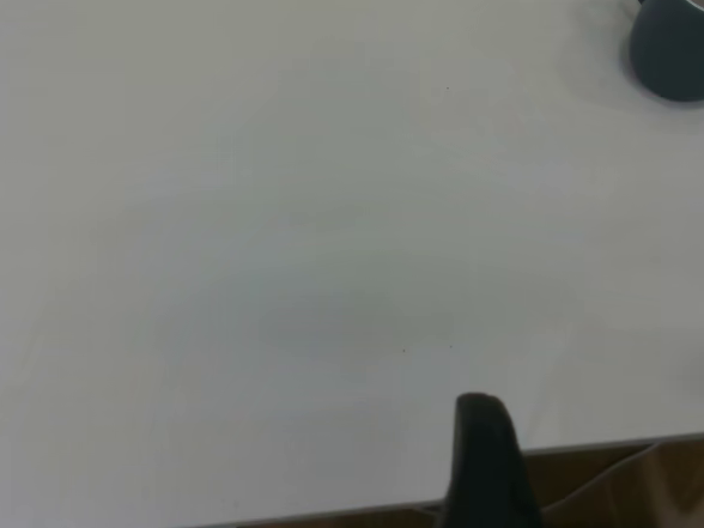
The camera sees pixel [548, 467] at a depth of 1.256 m.
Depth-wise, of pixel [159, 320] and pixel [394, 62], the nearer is pixel [159, 320].
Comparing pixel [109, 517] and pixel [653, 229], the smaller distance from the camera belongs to pixel [109, 517].
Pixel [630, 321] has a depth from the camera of 0.487 m.
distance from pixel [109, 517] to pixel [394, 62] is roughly 0.391 m
